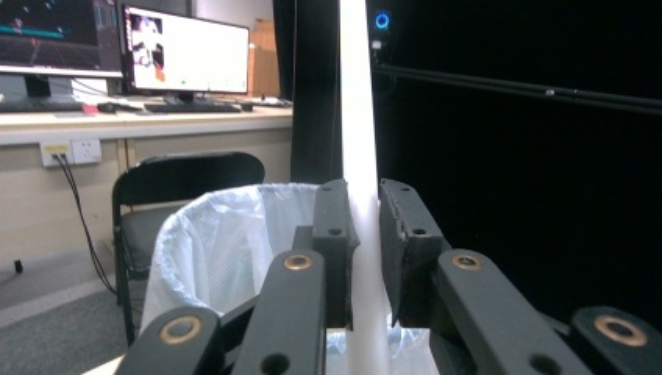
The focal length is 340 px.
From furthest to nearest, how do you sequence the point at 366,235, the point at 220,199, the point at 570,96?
the point at 570,96, the point at 220,199, the point at 366,235

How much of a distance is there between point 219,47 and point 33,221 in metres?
1.143

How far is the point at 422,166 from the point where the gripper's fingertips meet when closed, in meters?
1.452

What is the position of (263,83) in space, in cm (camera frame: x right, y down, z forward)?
(-52.2, -79.7, 259.2)

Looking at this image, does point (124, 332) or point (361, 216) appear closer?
point (361, 216)

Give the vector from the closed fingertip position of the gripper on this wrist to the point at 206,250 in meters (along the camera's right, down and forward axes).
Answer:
(-0.124, 0.050, 0.196)

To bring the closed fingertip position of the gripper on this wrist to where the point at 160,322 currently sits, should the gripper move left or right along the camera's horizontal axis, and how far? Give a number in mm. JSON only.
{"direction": "left", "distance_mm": 38}

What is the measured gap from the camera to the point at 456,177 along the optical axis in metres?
1.405

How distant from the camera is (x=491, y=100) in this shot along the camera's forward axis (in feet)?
4.107

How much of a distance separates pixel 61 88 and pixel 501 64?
1.817 m

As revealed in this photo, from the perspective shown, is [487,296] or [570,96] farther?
[570,96]

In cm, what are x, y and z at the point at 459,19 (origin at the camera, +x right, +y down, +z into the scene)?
(48.8, -63.9, 127.9)

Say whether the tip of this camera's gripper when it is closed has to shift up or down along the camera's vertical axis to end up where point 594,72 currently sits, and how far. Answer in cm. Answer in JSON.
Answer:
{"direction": "up", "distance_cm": 35.9}

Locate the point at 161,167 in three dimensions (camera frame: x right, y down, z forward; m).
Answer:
(-0.456, -0.053, 0.907)

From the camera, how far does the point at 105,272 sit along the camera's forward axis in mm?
1404

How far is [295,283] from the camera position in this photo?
2.53 inches

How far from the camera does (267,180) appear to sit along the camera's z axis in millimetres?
1916

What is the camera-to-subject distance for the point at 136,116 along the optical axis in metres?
1.387

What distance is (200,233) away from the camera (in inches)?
11.80

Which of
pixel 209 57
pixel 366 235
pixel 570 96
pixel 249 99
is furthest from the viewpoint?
pixel 249 99

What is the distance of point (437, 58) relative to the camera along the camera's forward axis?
53.66 inches

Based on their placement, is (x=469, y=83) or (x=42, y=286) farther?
(x=42, y=286)

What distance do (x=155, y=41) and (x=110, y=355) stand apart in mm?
1315

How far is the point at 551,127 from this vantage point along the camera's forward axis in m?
1.131

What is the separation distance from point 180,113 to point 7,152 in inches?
25.01

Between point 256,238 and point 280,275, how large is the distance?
30.5 cm

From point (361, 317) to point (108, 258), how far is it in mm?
1629
